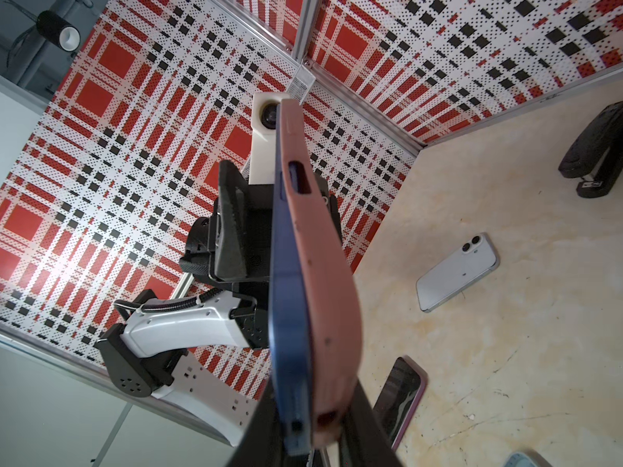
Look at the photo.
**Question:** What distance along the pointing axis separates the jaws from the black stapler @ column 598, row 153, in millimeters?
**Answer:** 230 millimeters.

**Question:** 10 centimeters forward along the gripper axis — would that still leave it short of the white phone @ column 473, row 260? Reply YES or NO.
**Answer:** YES.

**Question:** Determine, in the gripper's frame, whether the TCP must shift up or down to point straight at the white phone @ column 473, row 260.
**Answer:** For pointing at the white phone @ column 473, row 260, the required vertical shift in the gripper frame is down.

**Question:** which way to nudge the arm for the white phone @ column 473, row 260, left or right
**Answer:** From what I can see, right.

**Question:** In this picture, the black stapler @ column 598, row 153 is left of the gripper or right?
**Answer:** Going by the photo, right.

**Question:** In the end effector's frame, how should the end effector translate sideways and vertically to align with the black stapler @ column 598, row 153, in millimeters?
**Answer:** You'd move 326 millimeters to the right and 26 millimeters up.

